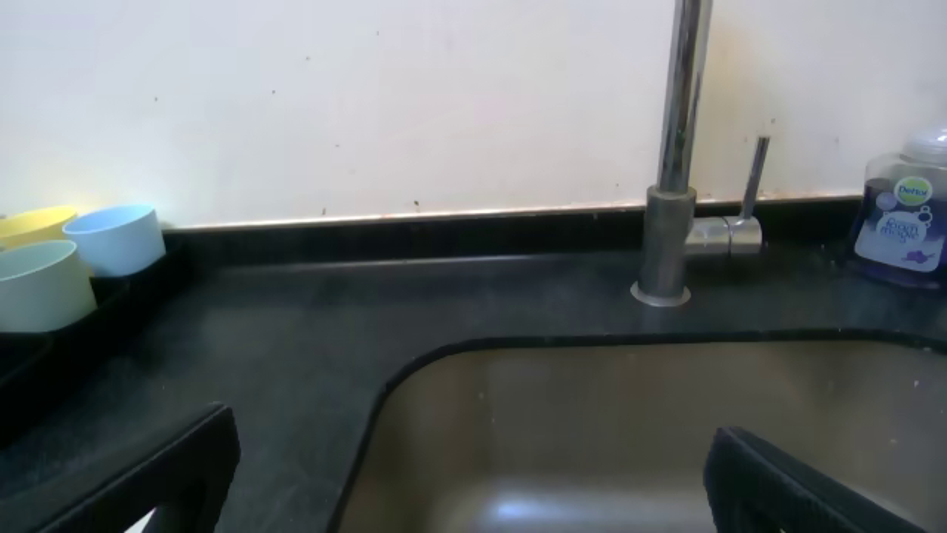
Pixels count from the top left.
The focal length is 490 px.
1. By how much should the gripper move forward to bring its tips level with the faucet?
0.283 meters
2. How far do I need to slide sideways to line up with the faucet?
0.158 meters right
